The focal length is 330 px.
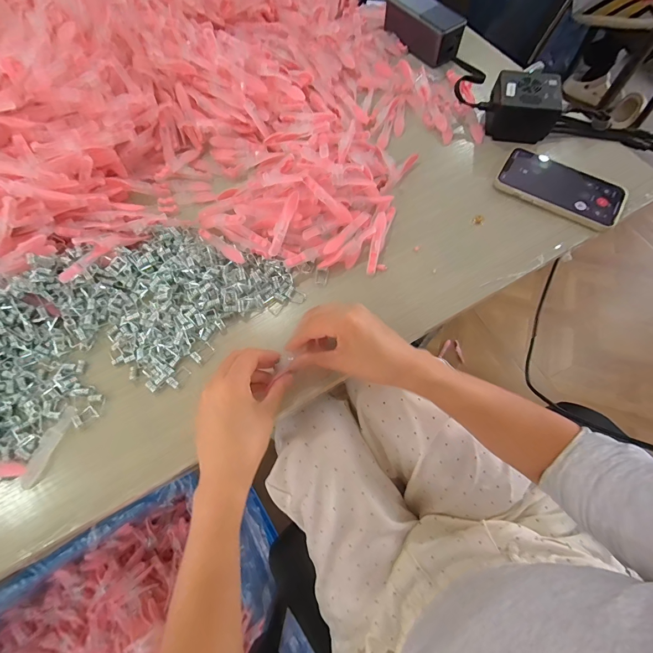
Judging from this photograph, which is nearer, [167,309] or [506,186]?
[167,309]

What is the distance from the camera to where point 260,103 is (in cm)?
46.3

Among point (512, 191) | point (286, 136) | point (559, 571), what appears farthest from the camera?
point (286, 136)

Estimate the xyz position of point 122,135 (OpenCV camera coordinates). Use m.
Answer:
(-0.252, -0.236, 0.409)

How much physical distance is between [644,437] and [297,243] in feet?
4.268

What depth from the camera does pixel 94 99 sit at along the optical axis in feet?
1.319

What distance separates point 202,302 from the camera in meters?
0.367

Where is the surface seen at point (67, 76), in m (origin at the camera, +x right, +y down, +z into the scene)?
(-0.309, -0.298, 0.395)

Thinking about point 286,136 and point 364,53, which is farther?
point 364,53

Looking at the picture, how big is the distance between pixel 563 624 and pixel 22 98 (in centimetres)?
67.3

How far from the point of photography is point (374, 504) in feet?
1.256

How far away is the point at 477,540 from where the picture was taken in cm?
37.2

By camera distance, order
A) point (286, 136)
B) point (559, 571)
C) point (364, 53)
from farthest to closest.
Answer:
point (364, 53), point (286, 136), point (559, 571)

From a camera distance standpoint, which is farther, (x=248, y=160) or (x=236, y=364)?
(x=248, y=160)

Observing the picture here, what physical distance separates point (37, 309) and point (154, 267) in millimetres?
128

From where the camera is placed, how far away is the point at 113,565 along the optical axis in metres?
0.616

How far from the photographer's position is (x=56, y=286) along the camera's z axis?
0.367 meters

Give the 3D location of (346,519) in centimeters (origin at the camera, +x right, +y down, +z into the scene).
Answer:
(2.2, 21.7, 37.2)

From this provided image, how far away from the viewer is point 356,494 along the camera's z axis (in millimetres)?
371

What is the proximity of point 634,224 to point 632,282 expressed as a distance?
0.829ft

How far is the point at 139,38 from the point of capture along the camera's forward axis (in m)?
0.453

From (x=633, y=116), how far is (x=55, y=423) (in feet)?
6.880

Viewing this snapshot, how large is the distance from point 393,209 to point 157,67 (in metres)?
0.374
